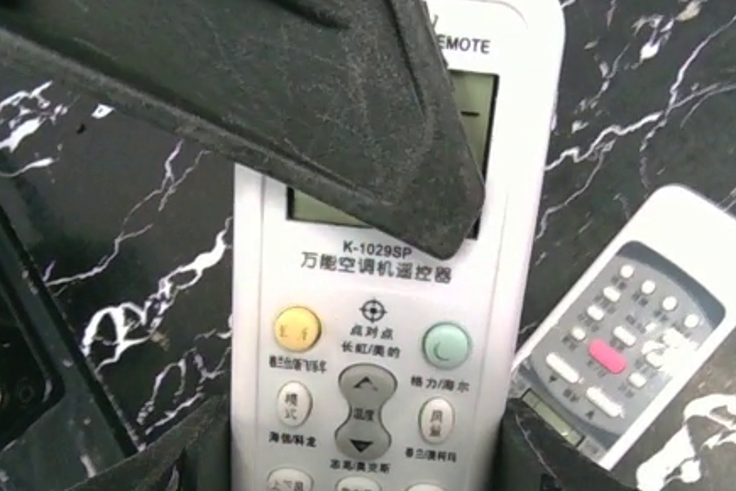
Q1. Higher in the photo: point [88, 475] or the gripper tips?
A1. The gripper tips.

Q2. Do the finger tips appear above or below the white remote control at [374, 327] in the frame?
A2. Below.

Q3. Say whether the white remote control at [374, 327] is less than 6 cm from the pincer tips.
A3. Yes.

